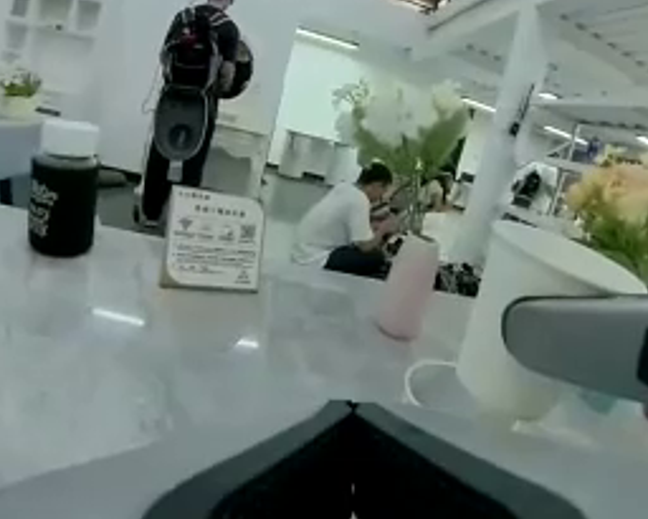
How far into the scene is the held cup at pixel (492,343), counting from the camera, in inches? About 5.9 in from the camera.
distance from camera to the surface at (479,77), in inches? Maybe 191.0 in.
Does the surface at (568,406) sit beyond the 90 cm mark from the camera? no
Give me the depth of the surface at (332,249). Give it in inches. It's about 82.6 in away.
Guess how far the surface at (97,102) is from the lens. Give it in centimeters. 290.5 cm, roughly.
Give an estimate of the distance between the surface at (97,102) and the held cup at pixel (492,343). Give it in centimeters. 369.0 cm or so.
